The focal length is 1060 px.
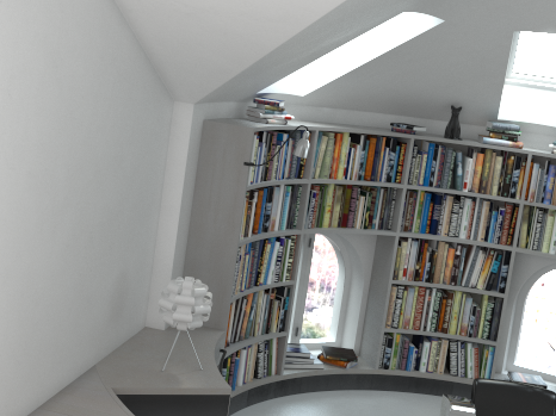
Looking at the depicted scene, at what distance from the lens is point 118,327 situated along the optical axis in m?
6.31

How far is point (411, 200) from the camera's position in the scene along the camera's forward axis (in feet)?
27.3

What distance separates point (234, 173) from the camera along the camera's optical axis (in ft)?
22.6

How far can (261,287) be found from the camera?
24.7ft

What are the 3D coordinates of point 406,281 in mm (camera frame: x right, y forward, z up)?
(1006, 8373, -577)

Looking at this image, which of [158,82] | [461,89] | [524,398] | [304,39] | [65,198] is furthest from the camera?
[461,89]

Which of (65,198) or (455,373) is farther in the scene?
(455,373)

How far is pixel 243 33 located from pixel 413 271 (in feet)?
11.7

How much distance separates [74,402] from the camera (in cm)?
539

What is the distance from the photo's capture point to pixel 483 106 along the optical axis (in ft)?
27.2

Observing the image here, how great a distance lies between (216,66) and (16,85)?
1.73m

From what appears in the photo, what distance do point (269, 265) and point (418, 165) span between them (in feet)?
5.07

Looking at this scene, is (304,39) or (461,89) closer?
(304,39)

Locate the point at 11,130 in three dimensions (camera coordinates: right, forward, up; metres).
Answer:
(-1.12, 4.39, 0.32)

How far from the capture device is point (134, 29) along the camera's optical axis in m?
5.62

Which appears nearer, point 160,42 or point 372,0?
point 372,0

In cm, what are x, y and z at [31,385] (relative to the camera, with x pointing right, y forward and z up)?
(-119, 512, -85)

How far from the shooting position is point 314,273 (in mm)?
28851

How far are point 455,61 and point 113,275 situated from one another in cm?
312

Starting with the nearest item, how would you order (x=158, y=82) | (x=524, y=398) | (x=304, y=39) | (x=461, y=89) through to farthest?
(x=304, y=39) < (x=158, y=82) < (x=524, y=398) < (x=461, y=89)

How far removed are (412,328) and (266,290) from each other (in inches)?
56.6

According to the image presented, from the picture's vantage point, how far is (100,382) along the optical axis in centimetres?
574

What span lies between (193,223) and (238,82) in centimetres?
106
